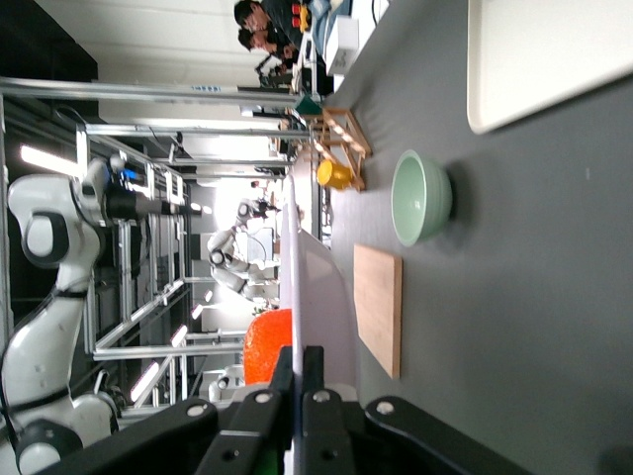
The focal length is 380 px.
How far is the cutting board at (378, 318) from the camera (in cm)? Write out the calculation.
Physical size ≈ 24.1 cm
Edge pixels: (378, 249), (378, 360)
Size in the image = 360 - 249 = 111 px
Distance = focal length · physical size / size in the image = 380 · 24.1 / 111 = 82.5 cm
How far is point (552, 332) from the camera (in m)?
0.351
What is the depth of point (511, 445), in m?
0.406
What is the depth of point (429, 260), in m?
0.610
